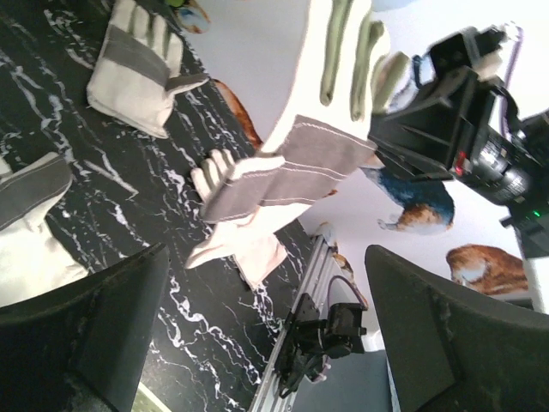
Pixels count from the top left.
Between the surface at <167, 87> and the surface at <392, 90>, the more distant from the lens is the surface at <167, 87>.
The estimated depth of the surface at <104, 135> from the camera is 46.3 cm.
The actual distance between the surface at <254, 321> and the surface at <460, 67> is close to 48.3 cm.
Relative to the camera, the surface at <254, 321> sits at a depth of 59.7 cm.
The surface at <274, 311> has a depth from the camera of 65.2 cm.
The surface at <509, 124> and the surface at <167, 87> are 48.5 cm apart.
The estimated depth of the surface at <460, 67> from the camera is 32.9 cm.
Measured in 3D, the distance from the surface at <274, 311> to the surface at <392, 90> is 48.7 cm.
